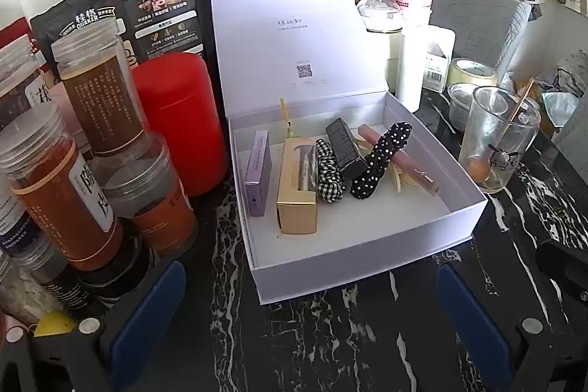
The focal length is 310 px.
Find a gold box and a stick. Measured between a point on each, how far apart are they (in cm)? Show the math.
Gold box: pixel (298, 187), depth ≈ 29.1 cm
Stick: pixel (523, 97), depth ≈ 29.1 cm
Difference across the image ≈ 28.4 cm
Depth difference = 29.1 - 29.1 = 0.0 cm
Distance = sqrt(difference across the image^2 + depth difference^2) = sqrt(28.4^2 + 0.0^2) = 28.4 cm
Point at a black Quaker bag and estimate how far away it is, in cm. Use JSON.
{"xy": [134, 7], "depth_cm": 29.2}
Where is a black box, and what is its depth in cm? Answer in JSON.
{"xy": [345, 144], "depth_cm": 34.3}
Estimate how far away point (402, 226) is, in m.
0.304
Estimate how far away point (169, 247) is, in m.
0.272
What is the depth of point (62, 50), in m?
0.156
